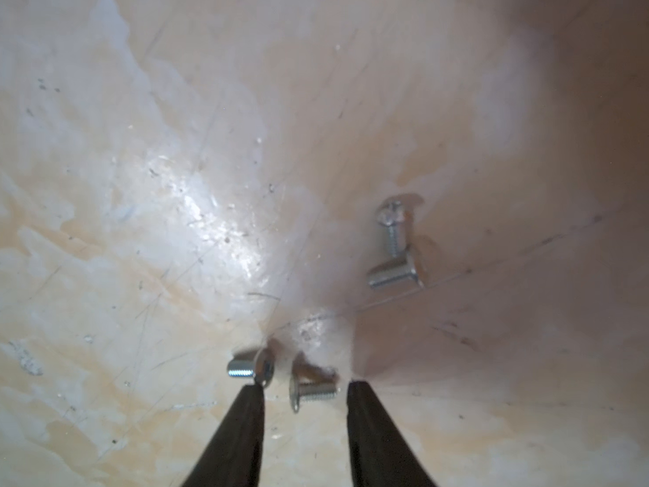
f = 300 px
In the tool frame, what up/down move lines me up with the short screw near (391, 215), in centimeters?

Up 5.7 cm.

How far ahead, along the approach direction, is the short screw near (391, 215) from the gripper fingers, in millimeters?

~14 mm.

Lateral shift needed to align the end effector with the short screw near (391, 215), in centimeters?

Right 2.4 cm.

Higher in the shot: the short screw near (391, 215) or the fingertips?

The short screw near (391, 215).

